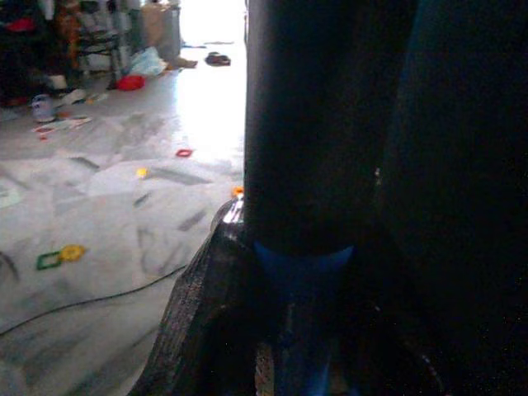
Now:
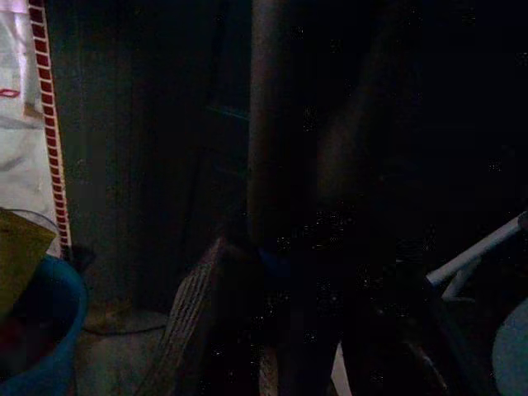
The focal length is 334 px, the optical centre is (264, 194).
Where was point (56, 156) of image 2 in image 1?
hidden
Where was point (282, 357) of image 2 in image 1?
on the gripper
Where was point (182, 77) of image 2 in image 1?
[456, 153]
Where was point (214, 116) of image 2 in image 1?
[482, 189]
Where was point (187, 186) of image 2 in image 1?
[432, 256]
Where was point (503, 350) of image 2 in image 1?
out of view
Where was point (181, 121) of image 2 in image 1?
[442, 195]
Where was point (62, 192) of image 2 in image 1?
hidden
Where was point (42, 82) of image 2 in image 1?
hidden
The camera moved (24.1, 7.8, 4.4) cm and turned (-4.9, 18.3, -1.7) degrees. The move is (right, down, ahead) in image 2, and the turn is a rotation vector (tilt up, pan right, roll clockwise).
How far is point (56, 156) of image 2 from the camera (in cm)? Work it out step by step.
Match in image 1: hidden, so can't triangulate
Estimated depth ≈ 57.8 cm
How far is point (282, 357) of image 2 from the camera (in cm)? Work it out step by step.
Match in image 1: it moves with the camera, so can't triangulate
Estimated depth ≈ 7.5 cm
